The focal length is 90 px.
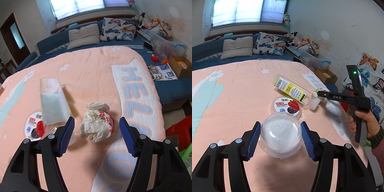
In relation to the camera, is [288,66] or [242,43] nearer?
[288,66]

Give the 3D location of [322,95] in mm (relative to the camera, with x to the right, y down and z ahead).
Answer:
(102, -2, 257)

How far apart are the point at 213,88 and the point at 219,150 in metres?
0.323

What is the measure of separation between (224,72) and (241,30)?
6.574 feet

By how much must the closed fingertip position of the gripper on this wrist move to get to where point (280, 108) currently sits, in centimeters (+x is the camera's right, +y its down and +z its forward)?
(-0.8, -0.7, 12.2)

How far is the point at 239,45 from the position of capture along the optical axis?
4.278 ft

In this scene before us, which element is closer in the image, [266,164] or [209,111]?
[266,164]

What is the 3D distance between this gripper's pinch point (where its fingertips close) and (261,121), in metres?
0.116

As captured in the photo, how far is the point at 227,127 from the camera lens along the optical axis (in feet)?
0.613

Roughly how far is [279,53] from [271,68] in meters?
1.303

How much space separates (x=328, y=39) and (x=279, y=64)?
43.80 inches

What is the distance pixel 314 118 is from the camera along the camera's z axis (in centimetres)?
27.2

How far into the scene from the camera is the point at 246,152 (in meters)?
0.059

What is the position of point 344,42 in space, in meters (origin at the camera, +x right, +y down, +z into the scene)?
(0.755, -0.708, 0.865)

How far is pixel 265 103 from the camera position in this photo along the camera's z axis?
0.275m

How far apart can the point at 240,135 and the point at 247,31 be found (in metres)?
2.210

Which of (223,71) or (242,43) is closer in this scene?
(223,71)

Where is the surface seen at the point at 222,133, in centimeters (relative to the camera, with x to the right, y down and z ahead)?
(-16.4, 9.3, 17.1)

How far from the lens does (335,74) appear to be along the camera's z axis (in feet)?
3.750

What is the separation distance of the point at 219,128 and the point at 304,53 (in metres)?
1.327

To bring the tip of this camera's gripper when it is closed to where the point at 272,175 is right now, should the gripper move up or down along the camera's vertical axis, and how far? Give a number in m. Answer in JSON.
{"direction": "down", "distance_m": 0.123}

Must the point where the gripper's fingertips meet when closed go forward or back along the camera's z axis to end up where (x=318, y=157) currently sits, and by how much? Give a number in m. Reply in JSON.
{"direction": "back", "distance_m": 0.068}

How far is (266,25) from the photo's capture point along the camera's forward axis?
1.851m

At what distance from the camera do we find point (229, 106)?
0.234 metres

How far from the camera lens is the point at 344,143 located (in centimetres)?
22.1

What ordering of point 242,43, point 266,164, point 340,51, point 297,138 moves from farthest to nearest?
point 242,43
point 340,51
point 266,164
point 297,138

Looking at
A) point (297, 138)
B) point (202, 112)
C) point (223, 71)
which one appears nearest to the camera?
point (297, 138)
